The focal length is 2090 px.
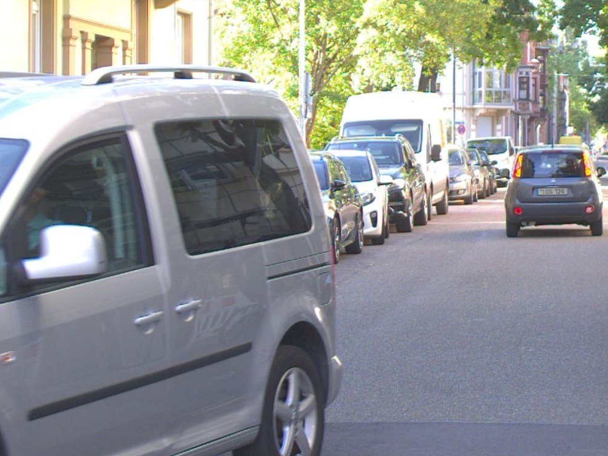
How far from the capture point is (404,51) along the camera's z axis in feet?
212

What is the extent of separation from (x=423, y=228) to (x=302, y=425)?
28.1m

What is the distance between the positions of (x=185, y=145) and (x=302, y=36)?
53619 millimetres

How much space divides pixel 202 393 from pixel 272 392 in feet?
1.95

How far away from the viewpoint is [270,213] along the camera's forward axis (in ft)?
29.4

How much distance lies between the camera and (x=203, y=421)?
821cm

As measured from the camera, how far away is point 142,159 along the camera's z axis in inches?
326

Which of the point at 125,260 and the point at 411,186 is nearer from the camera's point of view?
the point at 125,260

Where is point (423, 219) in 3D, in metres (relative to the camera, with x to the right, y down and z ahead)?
(2.11, -0.14, 36.95)

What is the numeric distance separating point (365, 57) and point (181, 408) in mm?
51735

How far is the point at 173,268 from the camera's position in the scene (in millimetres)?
7945

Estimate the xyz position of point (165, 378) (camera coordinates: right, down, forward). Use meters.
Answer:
(-0.52, 0.56, 7.88)

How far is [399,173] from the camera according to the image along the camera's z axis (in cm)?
3335

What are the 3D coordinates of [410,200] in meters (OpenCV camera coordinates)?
(1.87, -0.48, 36.67)

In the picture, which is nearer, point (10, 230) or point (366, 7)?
point (10, 230)

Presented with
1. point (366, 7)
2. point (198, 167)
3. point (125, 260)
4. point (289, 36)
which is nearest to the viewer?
point (125, 260)

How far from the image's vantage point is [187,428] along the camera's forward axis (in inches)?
318

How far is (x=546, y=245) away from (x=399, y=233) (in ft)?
8.40

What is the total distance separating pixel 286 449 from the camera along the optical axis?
9004 mm

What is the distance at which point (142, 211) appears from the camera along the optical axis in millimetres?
8345

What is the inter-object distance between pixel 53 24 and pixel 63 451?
76.4 ft

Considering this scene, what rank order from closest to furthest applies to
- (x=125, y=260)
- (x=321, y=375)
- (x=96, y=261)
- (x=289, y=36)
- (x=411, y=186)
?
(x=125, y=260)
(x=96, y=261)
(x=321, y=375)
(x=411, y=186)
(x=289, y=36)

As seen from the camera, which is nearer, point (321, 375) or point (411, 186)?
point (321, 375)
